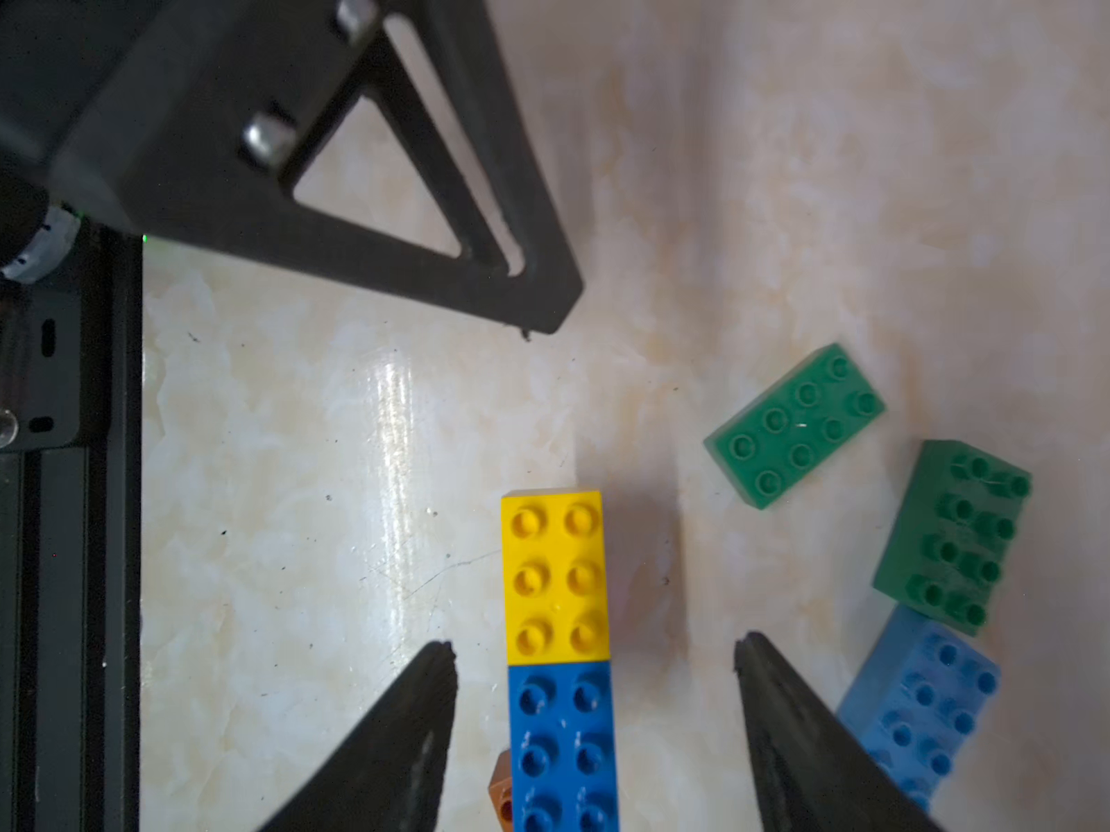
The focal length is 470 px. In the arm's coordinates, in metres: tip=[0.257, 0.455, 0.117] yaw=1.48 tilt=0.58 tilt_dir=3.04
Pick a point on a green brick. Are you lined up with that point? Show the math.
Green brick: pixel (822, 403)
Going straight down, the gripper lands at: (598, 602)
Offset right in the picture ≈ 0.089 m
Offset up in the picture ≈ 0.062 m
Picture right, in the arm's axes = (cos(yaw), sin(yaw)) = (cos(1.48), sin(1.48)) = (0.091, 0.996)
Picture up, in the arm's axes = (-sin(yaw), cos(yaw)) = (-0.996, 0.091)
Move = offset right × picture right + offset up × picture up = 0.089 × (0.091, 0.996) + 0.062 × (-0.996, 0.091) = (-0.054, 0.094) m
New position = tip + move = (0.257, 0.455) + (-0.054, 0.094) = (0.203, 0.549) m
Distance to move = √((-0.054)² + 0.094²) = 0.108 m
Lined up (within 0.02 m)? 0.108 ≥ 0.02, so no
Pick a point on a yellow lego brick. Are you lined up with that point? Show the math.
Yellow lego brick: pixel (553, 561)
Going straight down, the gripper lands at: (598, 602)
Offset right in the picture ≈ -0.013 m
Offset up in the picture ≈ 0.011 m
Picture right, in the arm's axes = (cos(yaw), sin(yaw)) = (cos(1.48), sin(1.48)) = (0.091, 0.996)
Picture up, in the arm's axes = (-sin(yaw), cos(yaw)) = (-0.996, 0.091)
Move = offset right × picture right + offset up × picture up = -0.013 × (0.091, 0.996) + 0.011 × (-0.996, 0.091) = (-0.012, -0.012) m
New position = tip + move = (0.257, 0.455) + (-0.012, -0.012) = (0.245, 0.443) m
Distance to move = √((-0.012)² + (-0.012)²) = 0.017 m
Lined up (within 0.02 m)? 0.017 < 0.02, so yes
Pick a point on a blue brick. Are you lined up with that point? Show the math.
Blue brick: pixel (563, 749)
Going straight down, the gripper lands at: (598, 602)
Offset right in the picture ≈ -0.009 m
Offset up in the picture ≈ -0.040 m
Picture right, in the arm's axes = (cos(yaw), sin(yaw)) = (cos(1.48), sin(1.48)) = (0.091, 0.996)
Picture up, in the arm's axes = (-sin(yaw), cos(yaw)) = (-0.996, 0.091)
Move = offset right × picture right + offset up × picture up = -0.009 × (0.091, 0.996) + (-0.040) × (-0.996, 0.091) = (0.039, -0.013) m
New position = tip + move = (0.257, 0.455) + (0.039, -0.013) = (0.296, 0.442) m
Distance to move = √(0.039² + (-0.013)²) = 0.041 m
Lined up (within 0.02 m)? 0.041 ≥ 0.02, so no
